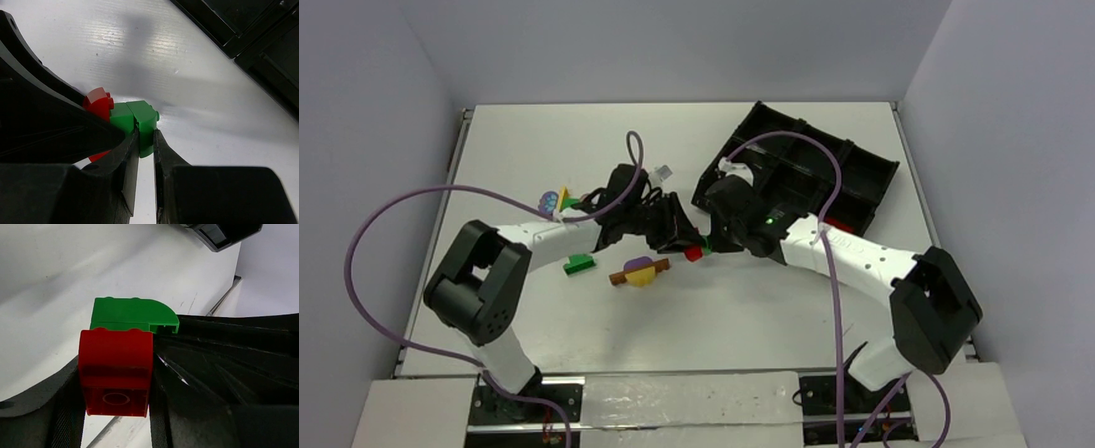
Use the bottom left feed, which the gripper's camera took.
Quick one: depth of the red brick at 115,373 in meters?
Close to 0.114 meters.
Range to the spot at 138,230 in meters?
The camera is 0.261 meters from the spot at 138,230.
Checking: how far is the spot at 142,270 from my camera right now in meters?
Roughly 0.293 meters.
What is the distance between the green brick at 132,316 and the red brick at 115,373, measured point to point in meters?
approx 0.039 meters
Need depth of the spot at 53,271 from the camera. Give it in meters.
Close to 0.191 meters.
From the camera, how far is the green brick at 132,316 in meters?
Depth: 0.142 meters.
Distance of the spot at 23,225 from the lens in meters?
It's 0.158 meters away.
